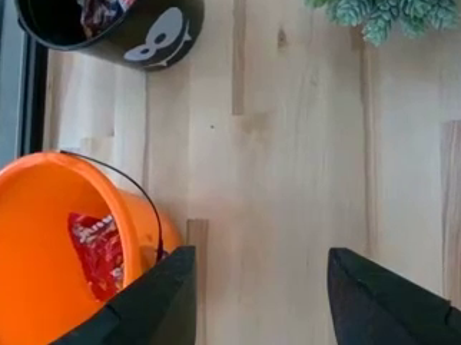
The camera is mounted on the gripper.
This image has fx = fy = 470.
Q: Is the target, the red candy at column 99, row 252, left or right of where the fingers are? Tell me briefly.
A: I'm going with left.
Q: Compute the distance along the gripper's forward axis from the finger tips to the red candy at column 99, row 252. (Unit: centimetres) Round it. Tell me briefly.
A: Approximately 27 cm.
